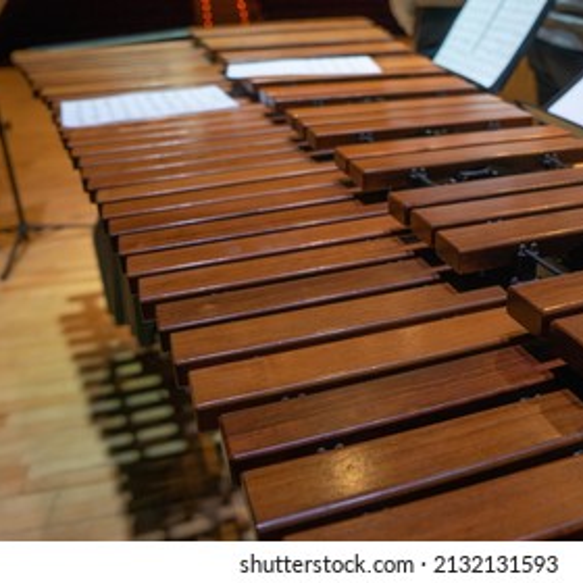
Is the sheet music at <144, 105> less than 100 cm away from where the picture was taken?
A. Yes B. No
B
